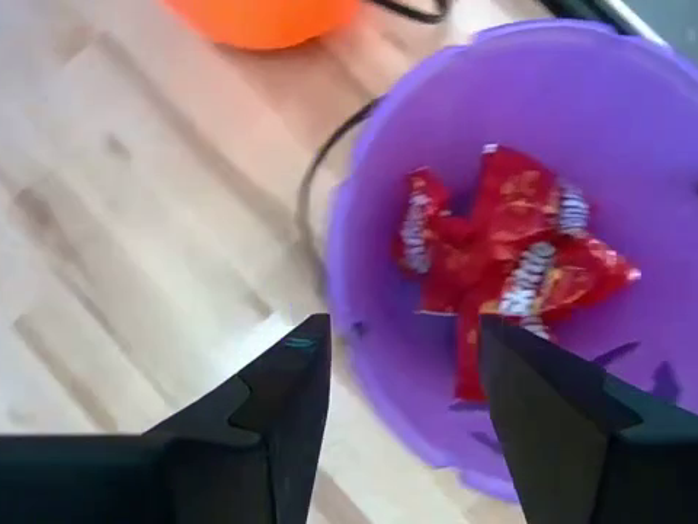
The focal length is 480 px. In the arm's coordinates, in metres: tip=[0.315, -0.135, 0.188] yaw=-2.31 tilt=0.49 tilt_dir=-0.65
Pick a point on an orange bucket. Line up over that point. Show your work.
Orange bucket: pixel (252, 24)
Where the gripper would land: (404, 328)
Gap right in the image ≈ -0.085 m
Gap up in the image ≈ 0.170 m
Image right, in the arm's axes = (cos(yaw), sin(yaw)) = (cos(-2.31), sin(-2.31)) = (-0.674, -0.739)
Image up, in the arm's axes = (-sin(yaw), cos(yaw)) = (0.739, -0.674)
Move = gap right * image right + gap up * image up = -0.085 * (-0.674, -0.739) + 0.170 * (0.739, -0.674) = (0.183, -0.052) m
New position = tip + move = (0.315, -0.135) + (0.183, -0.052) = (0.498, -0.187) m
Distance to move = sqrt(0.183^2 + (-0.052)^2) = 0.190 m
Lined up before the move (within 0.02 m)? 0.190 >= 0.02, so no
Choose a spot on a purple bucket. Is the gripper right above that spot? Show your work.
Purple bucket: pixel (563, 89)
Where the gripper would land: (404, 328)
Gap right in the image ≈ 0.071 m
Gap up in the image ≈ 0.106 m
Image right, in the arm's axes = (cos(yaw), sin(yaw)) = (cos(-2.31), sin(-2.31)) = (-0.674, -0.739)
Image up, in the arm's axes = (-sin(yaw), cos(yaw)) = (0.739, -0.674)
Move = gap right * image right + gap up * image up = 0.071 * (-0.674, -0.739) + 0.106 * (0.739, -0.674) = (0.030, -0.124) m
New position = tip + move = (0.315, -0.135) + (0.030, -0.124) = (0.345, -0.259) m
Distance to move = sqrt(0.030^2 + (-0.124)^2) = 0.128 m
Lined up (within 0.02 m)? 0.128 >= 0.02, so no
